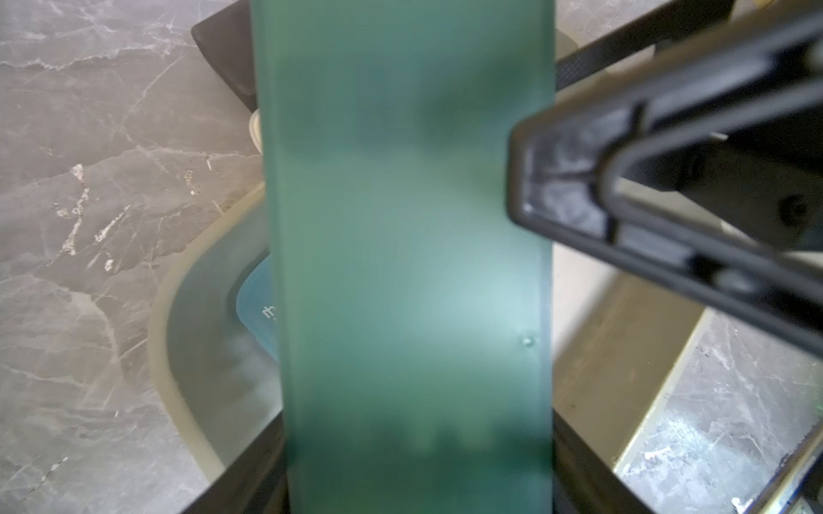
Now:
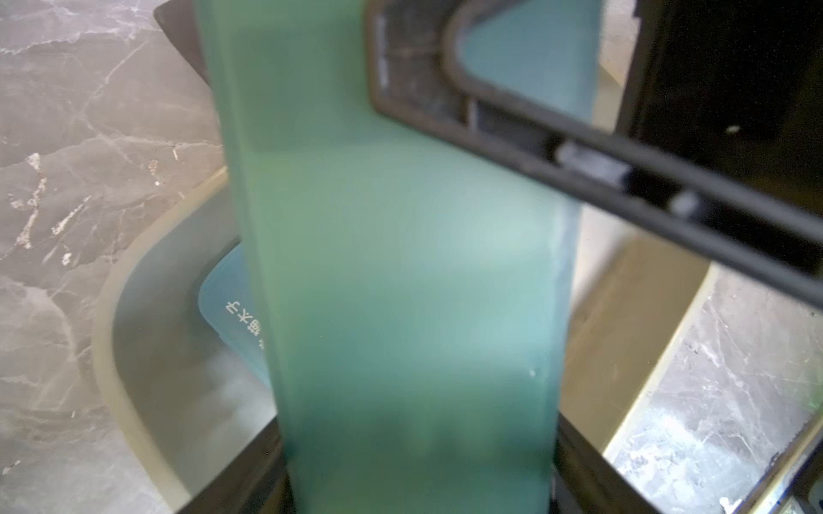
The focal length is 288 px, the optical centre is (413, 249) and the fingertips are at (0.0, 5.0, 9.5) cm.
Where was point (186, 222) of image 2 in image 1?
[229, 233]
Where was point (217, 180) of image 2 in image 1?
[254, 196]
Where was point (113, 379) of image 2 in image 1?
[169, 380]
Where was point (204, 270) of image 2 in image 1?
[240, 276]
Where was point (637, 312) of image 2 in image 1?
[651, 317]
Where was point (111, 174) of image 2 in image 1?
[149, 184]
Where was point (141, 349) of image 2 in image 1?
[190, 353]
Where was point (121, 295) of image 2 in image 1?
[173, 301]
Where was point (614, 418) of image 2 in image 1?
[632, 420]
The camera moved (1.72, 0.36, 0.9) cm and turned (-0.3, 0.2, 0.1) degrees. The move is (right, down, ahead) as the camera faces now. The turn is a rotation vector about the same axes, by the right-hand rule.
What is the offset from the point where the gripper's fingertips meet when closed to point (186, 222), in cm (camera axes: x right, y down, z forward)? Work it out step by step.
In image 1: (229, 233)
Lens distortion: small
With the camera's turn undone = (229, 233) rotated by (0.3, -0.2, -0.1) degrees = (227, 232)
Parallax in x = 227 - 186 = 41 px
Pixels from centre = 227 - 413 = -186 px
Depth = (focal length * move right - pixels from centre * move ahead) / parallax = (288 * 1.72 - (-186) * 0.9) / 41 = (495.36 - (-167.4)) / 41 = 662.76 / 41 = 16.2 cm
Right of the camera = (x - centre x) * depth / focal length = (186 - 413) * 16.2 / 288 = -12.8 cm
Down from the camera = (y - centre y) * depth / focal length = (222 - 249) * 16.2 / 288 = -1.5 cm
Offset = (right, down, depth) - fingertips = (-12.8, -1.5, 16.2) - (0.0, 5.0, 9.5) = (-12.8, -6.5, 6.7) cm
Would closing now pinch that exact spot? no
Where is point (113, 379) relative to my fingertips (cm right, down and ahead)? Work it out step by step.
In image 1: (169, 380)
Lens distortion: small
With the camera's turn undone = (169, 380) rotated by (0.3, -0.2, -0.1) degrees = (168, 379)
Parallax in x = 168 - 113 = 55 px
Pixels from centre = 168 - 413 = -245 px
Depth = (focal length * move right - pixels from centre * move ahead) / parallax = (288 * 1.72 - (-245) * 0.9) / 55 = (495.36 - (-220.5)) / 55 = 715.86 / 55 = 13.0 cm
Right of the camera: about -13.6 cm
Down from the camera: about 5.5 cm
Offset = (right, down, depth) - fingertips = (-13.6, 5.5, 13.0) - (0.0, 5.0, 9.5) = (-13.6, 0.5, 3.5) cm
Would closing now pinch that exact spot? no
